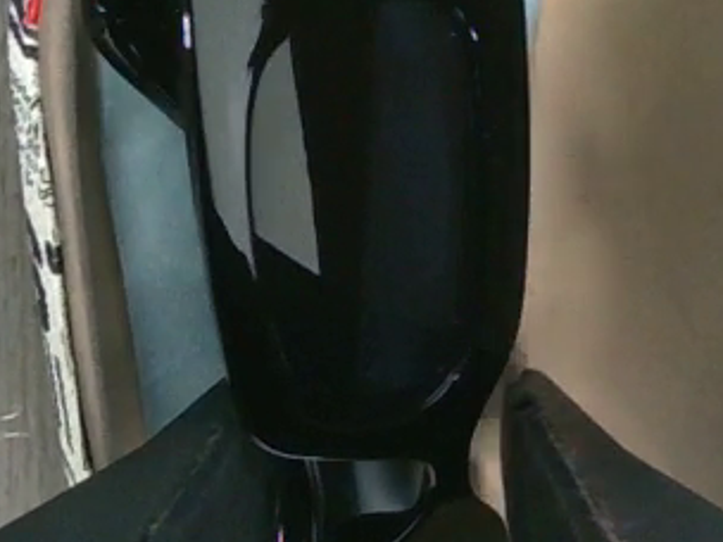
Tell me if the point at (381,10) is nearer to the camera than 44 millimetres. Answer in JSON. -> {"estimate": false}
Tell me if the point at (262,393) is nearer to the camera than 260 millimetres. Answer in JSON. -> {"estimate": true}
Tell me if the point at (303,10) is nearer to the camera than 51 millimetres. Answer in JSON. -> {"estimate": false}
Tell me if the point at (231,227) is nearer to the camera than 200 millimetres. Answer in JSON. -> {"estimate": true}
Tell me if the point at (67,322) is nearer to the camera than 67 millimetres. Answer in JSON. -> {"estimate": false}
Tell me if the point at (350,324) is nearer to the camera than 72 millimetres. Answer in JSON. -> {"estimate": false}
